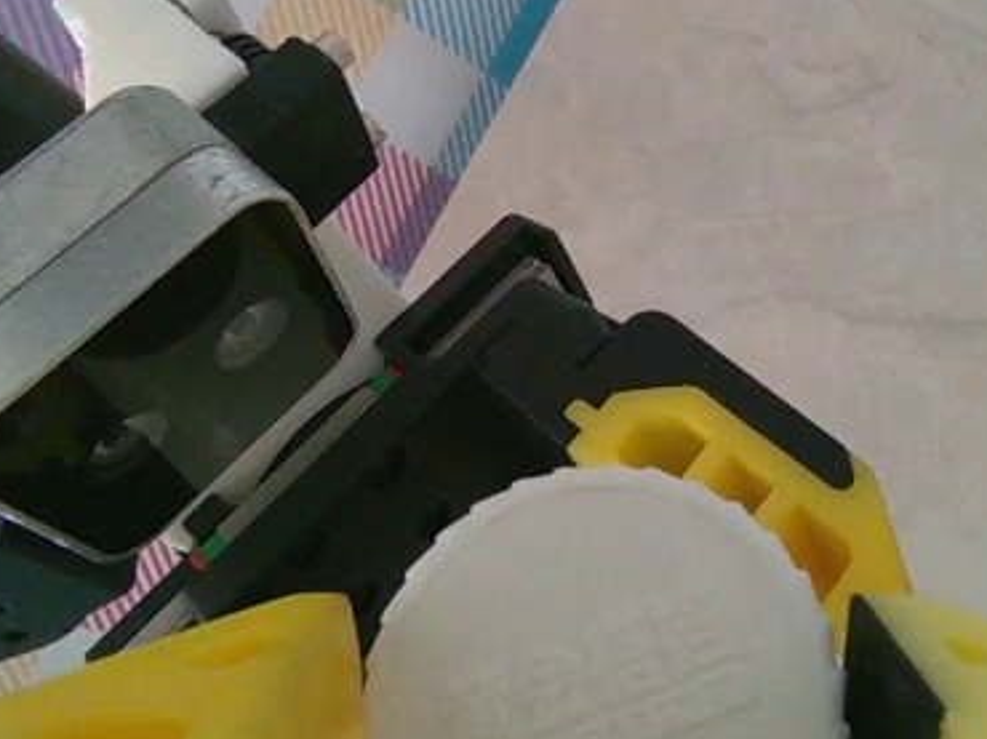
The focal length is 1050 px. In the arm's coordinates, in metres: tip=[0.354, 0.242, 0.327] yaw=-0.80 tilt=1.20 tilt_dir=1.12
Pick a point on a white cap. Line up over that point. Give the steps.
White cap: at (606, 673)
Going straight down, the gripper lands at: (601, 647)
Error right in the image ≈ 0.006 m
Error up in the image ≈ -0.004 m
Image right, in the arm's axes = (cos(yaw), sin(yaw)) = (cos(-0.80), sin(-0.80)) = (0.697, -0.717)
Image up, in the arm's axes = (-sin(yaw), cos(yaw)) = (0.717, 0.697)
Move = error right × image right + error up × image up = 0.006 × (0.697, -0.717) + (-0.004) × (0.717, 0.697) = (0.001, -0.007) m
Goal = tip + move = (0.354, 0.242) + (0.001, -0.007) = (0.355, 0.235) m
Length of the move = √(0.001² + (-0.007)²) = 0.007 m
Lined up before the move (within 0.02 m)? 0.007 < 0.02, so yes
